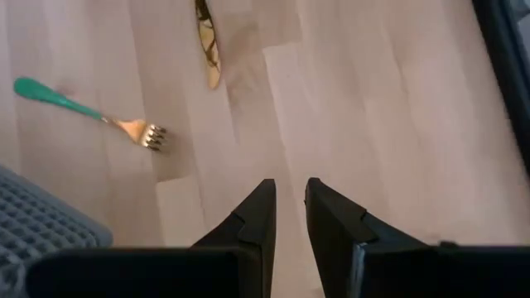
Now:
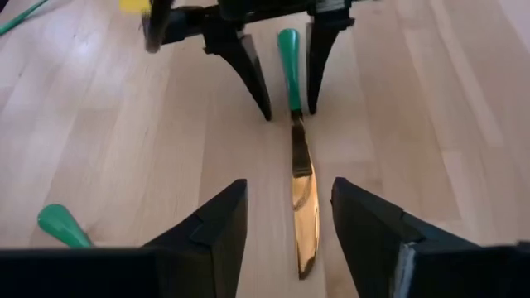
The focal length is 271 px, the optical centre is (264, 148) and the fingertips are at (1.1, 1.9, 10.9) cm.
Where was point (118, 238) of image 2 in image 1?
[83, 90]
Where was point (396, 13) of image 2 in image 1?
out of view
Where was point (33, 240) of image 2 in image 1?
[20, 108]
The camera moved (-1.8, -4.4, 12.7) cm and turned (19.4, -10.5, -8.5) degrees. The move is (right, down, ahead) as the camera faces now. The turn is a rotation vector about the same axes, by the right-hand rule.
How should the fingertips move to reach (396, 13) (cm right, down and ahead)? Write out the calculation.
In image 1: out of view, so can't triangulate
Estimated depth ≈ 27.1 cm
Right of the camera ≈ 13.4 cm
Down from the camera ≈ -13.7 cm
Offset = (right, down, depth) − fingertips = (13.4, -13.7, 27.1) − (1.1, 1.9, 10.9) = (12.3, -15.6, 16.2) cm
Would the fingertips close on that exact spot? no
